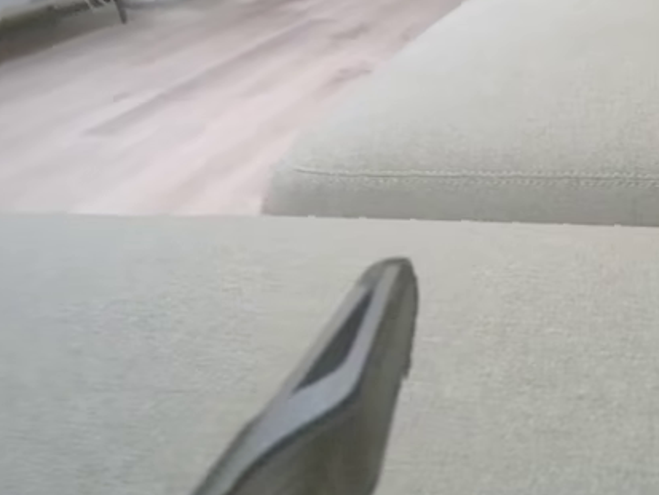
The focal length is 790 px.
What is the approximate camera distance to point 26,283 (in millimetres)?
490

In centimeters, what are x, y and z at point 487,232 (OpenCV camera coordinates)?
(9.1, -0.9, 45.9)

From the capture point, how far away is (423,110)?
717mm

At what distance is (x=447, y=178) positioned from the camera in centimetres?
64.8

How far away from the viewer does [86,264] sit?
19.81 inches

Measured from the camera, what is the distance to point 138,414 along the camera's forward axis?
1.142 ft

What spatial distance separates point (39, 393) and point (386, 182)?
35.2cm

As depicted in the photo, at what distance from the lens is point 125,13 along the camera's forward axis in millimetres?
3325

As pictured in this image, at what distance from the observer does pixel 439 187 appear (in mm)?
648

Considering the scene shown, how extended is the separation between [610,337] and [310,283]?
6.45 inches

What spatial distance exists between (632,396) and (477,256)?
0.497 feet

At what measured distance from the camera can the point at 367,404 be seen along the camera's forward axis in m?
0.093

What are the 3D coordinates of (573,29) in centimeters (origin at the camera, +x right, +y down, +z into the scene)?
(27.5, -25.4, 87.3)

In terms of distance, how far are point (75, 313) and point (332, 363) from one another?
1.200 feet

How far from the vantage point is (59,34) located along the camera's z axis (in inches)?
125.33

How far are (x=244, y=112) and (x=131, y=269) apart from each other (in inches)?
61.50

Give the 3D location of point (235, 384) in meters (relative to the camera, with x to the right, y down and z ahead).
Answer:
(-0.036, 0.056, 0.351)
